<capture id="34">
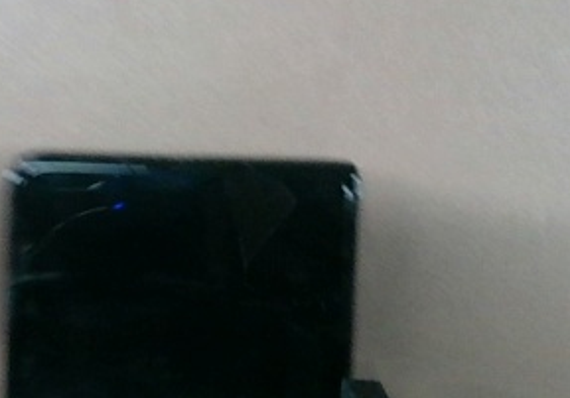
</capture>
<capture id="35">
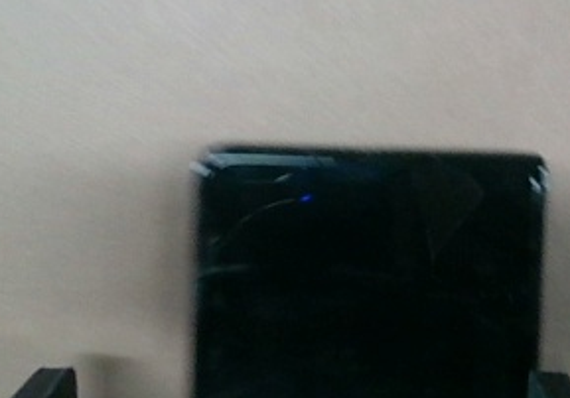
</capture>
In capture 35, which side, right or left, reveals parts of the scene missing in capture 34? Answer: left
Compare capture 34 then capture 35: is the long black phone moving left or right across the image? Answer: right
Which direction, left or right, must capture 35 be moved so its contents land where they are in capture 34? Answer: left
